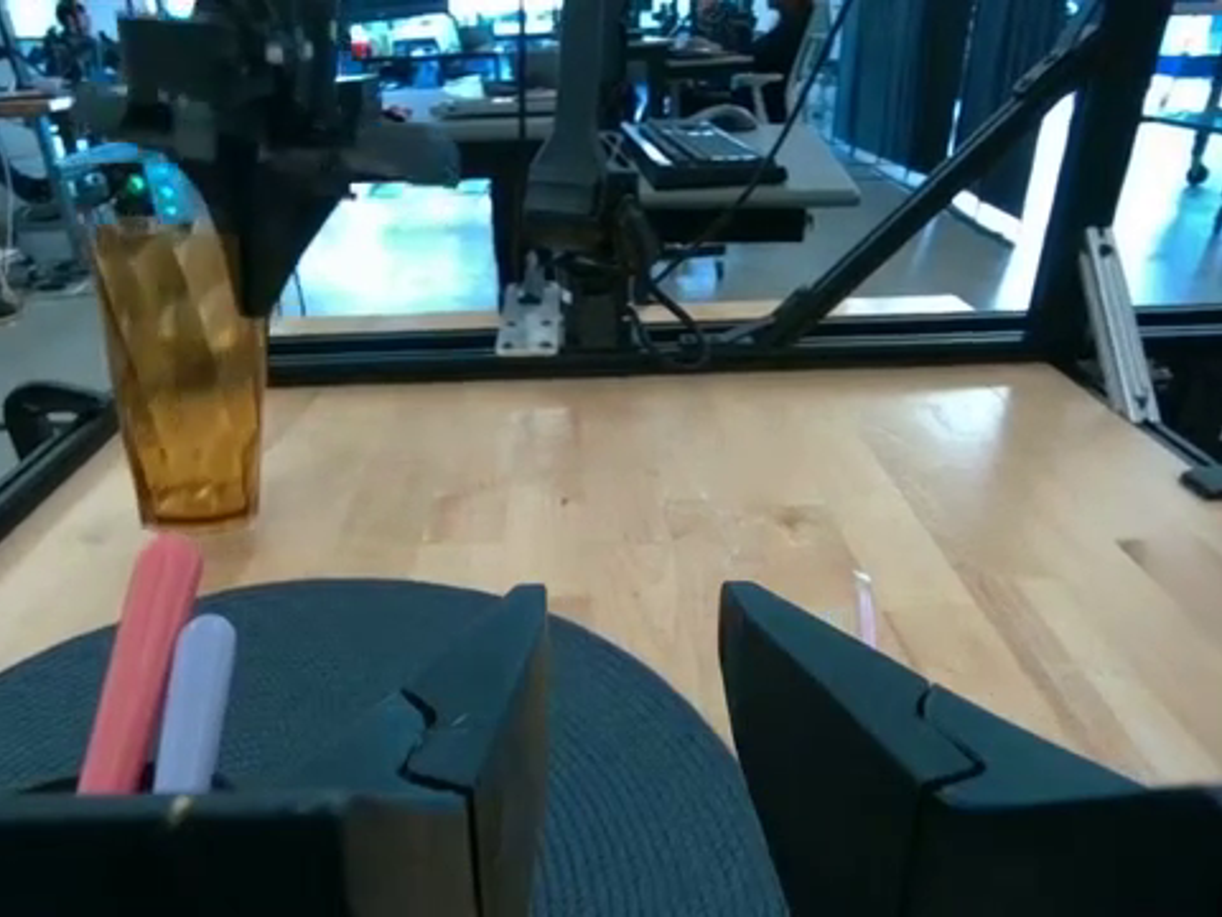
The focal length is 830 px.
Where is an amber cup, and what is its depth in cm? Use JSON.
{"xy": [184, 347], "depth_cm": 39.5}
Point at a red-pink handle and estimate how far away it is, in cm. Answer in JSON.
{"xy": [164, 587], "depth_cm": 24.4}
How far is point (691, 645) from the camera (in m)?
0.382
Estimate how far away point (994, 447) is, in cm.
53.3
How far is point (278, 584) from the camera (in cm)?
42.8
